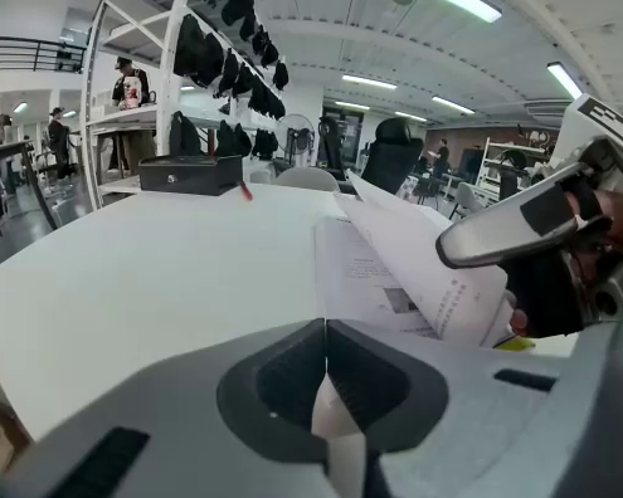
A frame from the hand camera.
### I'd like to know the distance between the spot at [475, 110] and the spot at [251, 62].
A) 2652 centimeters
B) 258 centimeters
C) 1220 centimeters
D) 561 centimeters
D)

### Can you tell if the spot at [251, 62] is more than 250 centimeters away from the camera?
A) No
B) Yes
A)

### what is distance of the spot at [475, 110] to the camera
A) 669 centimeters
B) 71 centimeters
C) 317 centimeters
D) 150 centimeters
C)

### depth from camera for the spot at [351, 57]
A) 491 centimeters
B) 933 centimeters
C) 258 centimeters
C)

### I'd like the distance from the camera to the spot at [353, 293].
A) 2 centimeters
B) 17 centimeters
C) 4 centimeters
D) 8 centimeters
B)

